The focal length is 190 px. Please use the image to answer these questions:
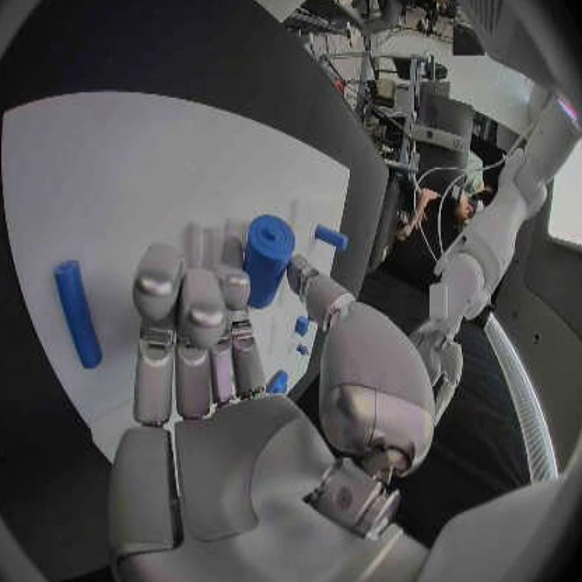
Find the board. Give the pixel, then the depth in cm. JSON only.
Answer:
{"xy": [121, 190], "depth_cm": 7.3}

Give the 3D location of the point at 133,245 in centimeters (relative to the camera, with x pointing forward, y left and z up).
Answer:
(8.9, 9.7, 2.3)

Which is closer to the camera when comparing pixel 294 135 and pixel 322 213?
pixel 294 135

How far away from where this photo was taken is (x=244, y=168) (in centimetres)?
14.0

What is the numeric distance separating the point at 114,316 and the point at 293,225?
0.189 metres

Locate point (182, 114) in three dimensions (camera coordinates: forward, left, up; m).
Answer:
(0.086, 0.067, 0.092)

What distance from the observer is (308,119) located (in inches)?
7.25

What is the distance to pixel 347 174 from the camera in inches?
12.21

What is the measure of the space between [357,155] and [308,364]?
0.414 m

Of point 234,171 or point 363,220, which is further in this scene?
point 363,220

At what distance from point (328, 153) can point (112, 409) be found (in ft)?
1.119

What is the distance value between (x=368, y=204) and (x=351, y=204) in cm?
14.7

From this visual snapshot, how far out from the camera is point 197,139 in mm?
101

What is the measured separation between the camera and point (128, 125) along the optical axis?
6.3cm

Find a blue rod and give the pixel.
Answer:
[76, 314]

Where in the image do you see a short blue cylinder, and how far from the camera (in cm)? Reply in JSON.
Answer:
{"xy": [269, 259], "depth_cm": 13.4}

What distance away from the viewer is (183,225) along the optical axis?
11.5 centimetres

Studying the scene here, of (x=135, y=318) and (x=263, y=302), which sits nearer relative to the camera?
(x=135, y=318)

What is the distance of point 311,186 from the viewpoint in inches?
8.87

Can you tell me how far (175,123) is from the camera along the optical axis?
0.085 m
